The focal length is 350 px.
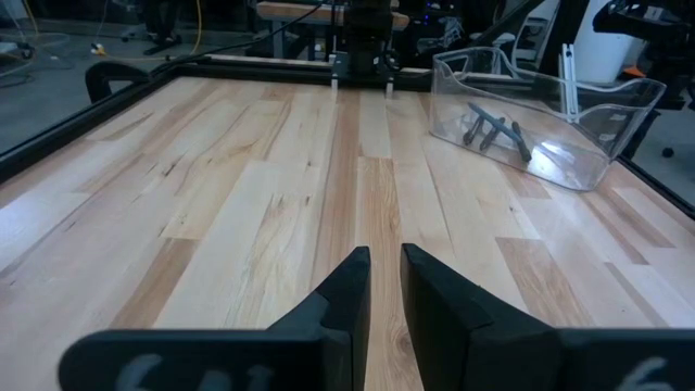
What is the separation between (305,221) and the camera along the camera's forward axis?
13.24 inches

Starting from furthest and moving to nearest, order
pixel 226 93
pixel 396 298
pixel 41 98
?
pixel 41 98
pixel 226 93
pixel 396 298

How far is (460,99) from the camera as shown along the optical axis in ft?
1.65

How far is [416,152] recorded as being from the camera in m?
0.47

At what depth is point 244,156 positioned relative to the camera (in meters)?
0.43

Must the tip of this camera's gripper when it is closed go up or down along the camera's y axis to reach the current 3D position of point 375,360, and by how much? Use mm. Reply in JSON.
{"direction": "down", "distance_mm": 84}

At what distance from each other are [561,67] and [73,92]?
3.58 m

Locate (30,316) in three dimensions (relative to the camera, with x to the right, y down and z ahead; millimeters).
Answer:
(-213, 78, 232)

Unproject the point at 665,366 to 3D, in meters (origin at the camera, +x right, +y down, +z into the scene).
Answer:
(0.032, 0.017, 0.035)

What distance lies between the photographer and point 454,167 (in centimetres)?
44.5

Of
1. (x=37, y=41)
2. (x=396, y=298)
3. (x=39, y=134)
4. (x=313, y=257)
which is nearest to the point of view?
(x=396, y=298)

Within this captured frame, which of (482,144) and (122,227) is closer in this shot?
(122,227)

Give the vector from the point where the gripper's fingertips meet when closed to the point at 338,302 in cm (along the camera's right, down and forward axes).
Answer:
(-1.3, 0.1, -4.1)

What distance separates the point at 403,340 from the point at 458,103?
0.38 metres

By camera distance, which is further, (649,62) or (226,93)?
(649,62)

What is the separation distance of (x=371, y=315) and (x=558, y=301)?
5.88 inches

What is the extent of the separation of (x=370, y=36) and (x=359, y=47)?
28 millimetres

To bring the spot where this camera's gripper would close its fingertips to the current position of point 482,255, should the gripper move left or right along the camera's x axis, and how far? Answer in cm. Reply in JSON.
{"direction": "right", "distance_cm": 10.7}

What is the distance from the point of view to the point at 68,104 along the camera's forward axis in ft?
8.79

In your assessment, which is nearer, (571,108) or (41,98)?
(571,108)

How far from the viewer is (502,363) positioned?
0.05m

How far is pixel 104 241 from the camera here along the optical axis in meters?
0.29

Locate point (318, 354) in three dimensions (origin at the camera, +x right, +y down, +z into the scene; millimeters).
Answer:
(-3, 16, 35)

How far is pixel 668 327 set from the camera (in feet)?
0.85

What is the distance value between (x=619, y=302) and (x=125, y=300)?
1.230 ft

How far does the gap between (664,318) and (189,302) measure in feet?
1.16

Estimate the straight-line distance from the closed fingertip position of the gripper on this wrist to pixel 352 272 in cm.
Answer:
2.7
